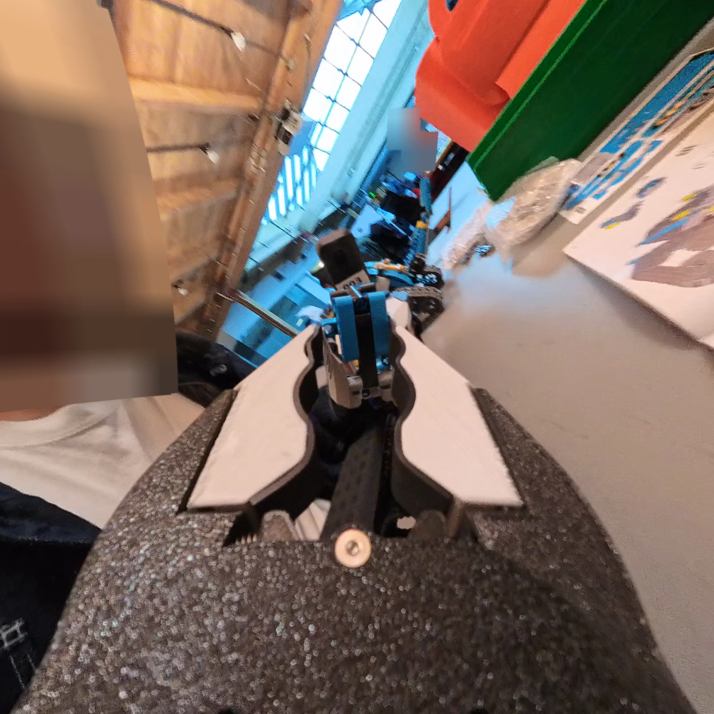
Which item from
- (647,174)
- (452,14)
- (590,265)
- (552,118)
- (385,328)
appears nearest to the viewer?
(385,328)

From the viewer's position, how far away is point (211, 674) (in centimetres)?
3.9

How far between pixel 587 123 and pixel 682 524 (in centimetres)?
48.2

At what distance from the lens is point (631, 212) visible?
23.5cm

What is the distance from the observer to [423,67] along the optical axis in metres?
0.554

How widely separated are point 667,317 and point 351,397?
6.80 inches

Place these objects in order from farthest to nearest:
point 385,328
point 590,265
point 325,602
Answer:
point 590,265 > point 385,328 > point 325,602

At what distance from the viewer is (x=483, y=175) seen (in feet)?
1.416

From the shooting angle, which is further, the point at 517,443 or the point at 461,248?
the point at 461,248

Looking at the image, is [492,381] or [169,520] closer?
[169,520]

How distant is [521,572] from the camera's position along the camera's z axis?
4.9cm

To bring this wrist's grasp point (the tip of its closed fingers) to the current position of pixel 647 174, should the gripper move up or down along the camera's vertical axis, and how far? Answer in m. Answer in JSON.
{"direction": "up", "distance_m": 0.141}

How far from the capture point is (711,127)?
0.219 m

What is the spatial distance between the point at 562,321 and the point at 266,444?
0.850 ft

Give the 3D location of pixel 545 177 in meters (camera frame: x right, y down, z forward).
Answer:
(0.214, -0.203, 0.339)

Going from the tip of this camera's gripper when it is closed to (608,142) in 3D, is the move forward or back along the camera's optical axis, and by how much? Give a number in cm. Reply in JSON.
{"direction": "forward", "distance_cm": 20.2}

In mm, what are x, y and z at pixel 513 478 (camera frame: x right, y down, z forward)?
(35, 27, 67)

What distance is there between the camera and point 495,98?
541 mm

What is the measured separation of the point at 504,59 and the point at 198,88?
4.351 meters

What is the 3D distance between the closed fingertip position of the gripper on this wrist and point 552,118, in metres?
0.448

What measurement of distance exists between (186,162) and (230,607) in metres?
5.197

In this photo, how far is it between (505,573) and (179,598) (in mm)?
51

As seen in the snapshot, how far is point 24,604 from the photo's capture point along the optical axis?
20.7 centimetres

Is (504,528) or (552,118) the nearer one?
(504,528)

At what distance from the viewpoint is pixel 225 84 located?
3.711 m

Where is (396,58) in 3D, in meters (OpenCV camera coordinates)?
(0.658, -4.917, 4.930)

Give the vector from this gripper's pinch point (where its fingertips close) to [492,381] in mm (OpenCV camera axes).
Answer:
(126, 38, 124)
